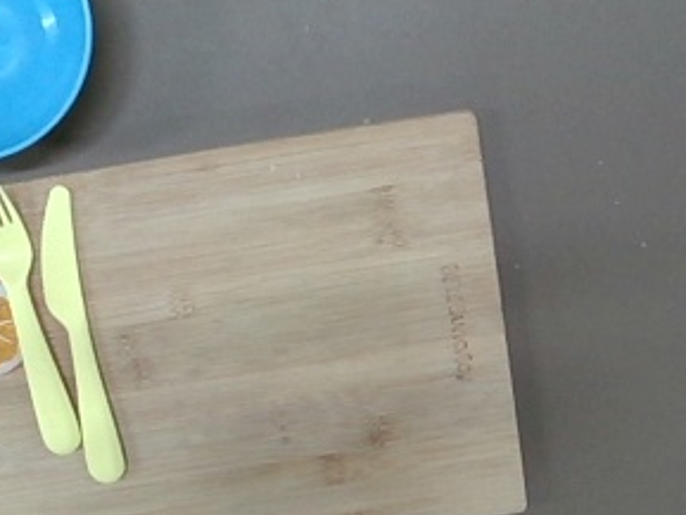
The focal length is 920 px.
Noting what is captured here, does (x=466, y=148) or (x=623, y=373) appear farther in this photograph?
(x=623, y=373)

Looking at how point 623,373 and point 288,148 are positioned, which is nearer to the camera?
point 288,148

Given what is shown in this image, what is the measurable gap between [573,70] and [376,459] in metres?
0.250

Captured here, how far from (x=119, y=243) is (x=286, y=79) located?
0.131 m

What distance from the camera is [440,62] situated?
1.703 feet

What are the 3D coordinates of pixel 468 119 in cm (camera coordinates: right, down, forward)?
(6.9, -7.6, 51.0)

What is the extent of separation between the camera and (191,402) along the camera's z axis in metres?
0.530

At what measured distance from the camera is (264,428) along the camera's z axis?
1.752ft

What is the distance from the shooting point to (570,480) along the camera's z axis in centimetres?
55.9

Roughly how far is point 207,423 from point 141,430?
3.9 centimetres

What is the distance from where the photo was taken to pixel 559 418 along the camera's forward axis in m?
0.553

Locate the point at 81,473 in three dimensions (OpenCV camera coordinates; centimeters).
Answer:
(-15.2, 12.6, 53.2)

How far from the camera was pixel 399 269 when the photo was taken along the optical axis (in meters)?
0.522

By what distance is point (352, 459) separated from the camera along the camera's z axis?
53.9cm

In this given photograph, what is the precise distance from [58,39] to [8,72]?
0.120 ft

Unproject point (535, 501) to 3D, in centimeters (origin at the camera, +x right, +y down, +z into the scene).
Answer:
(11.5, 14.7, 56.0)

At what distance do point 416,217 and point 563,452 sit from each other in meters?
0.170

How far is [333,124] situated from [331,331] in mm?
117

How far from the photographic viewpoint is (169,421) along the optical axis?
53.1cm

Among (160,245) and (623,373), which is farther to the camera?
(623,373)

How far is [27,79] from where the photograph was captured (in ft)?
1.643
